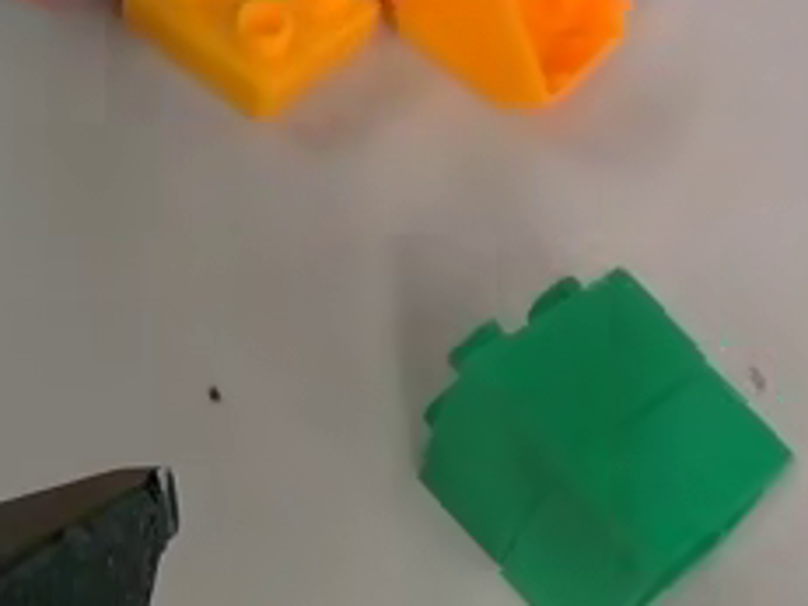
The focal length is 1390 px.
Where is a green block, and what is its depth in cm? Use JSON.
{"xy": [599, 460], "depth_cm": 19.4}
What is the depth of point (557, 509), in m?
0.20
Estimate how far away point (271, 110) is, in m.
0.24
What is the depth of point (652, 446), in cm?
19.7
